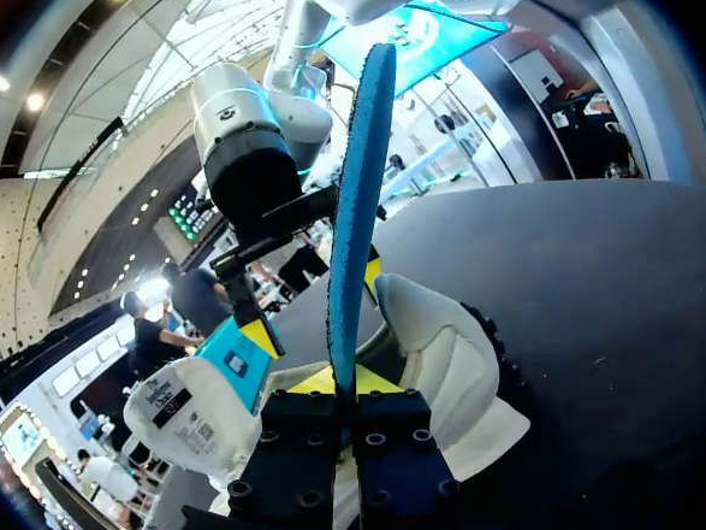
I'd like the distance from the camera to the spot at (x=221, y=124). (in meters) Roughly 0.197 meters.
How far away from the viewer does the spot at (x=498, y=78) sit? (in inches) Roughly 45.1 inches from the viewpoint.
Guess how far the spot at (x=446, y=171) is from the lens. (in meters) 3.897 meters.
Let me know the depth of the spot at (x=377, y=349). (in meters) The depth is 0.153 meters.
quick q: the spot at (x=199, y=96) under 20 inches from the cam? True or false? true
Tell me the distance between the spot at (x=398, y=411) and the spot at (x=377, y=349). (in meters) I'd say 0.082 meters.
